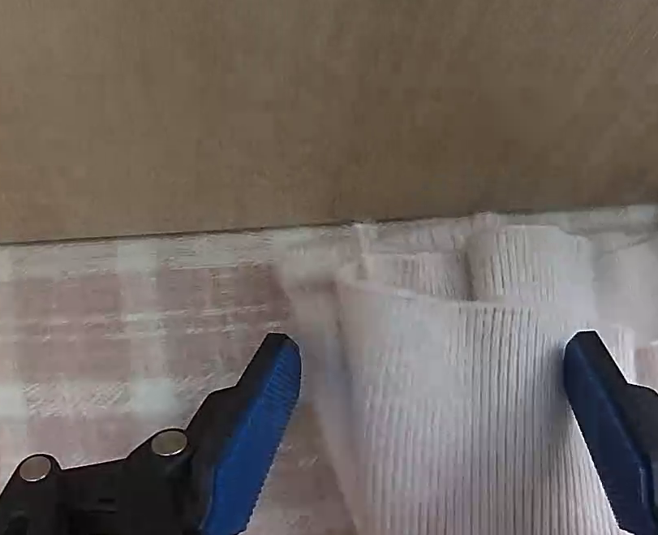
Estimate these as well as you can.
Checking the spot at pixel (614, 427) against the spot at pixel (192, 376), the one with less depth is the spot at pixel (614, 427).
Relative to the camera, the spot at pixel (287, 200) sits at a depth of 0.127 m.
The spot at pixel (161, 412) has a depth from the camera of 0.124 m.
